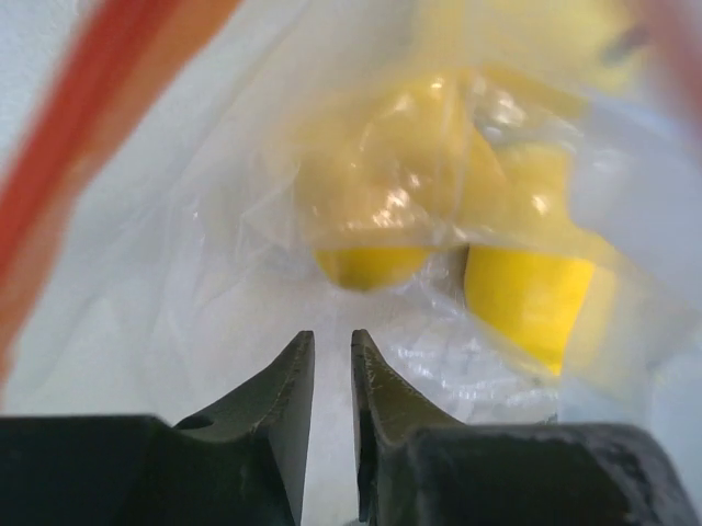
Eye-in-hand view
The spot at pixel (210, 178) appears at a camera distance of 6.6 inches.
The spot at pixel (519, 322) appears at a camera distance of 8.0 inches.
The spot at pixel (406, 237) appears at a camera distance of 7.5 inches.
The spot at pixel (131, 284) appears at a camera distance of 6.8 inches.
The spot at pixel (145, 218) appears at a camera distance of 6.5 inches.
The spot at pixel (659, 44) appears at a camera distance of 8.7 inches.
